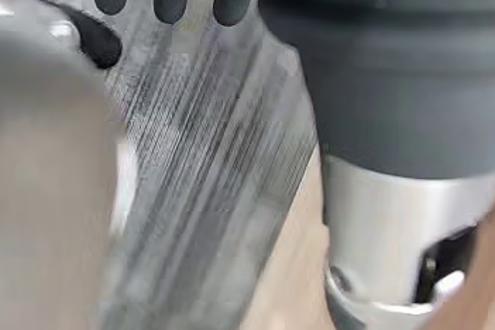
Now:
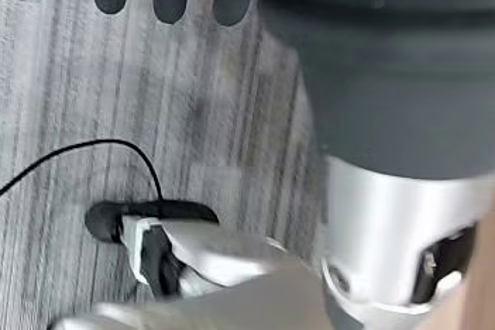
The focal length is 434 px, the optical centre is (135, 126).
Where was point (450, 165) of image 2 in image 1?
on the gripper
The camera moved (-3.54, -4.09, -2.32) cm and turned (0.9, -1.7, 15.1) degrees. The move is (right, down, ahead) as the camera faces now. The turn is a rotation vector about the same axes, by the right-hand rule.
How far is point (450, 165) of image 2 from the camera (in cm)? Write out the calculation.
In image 1: it moves with the camera, so can't triangulate
Estimated depth ~ 5.5 cm
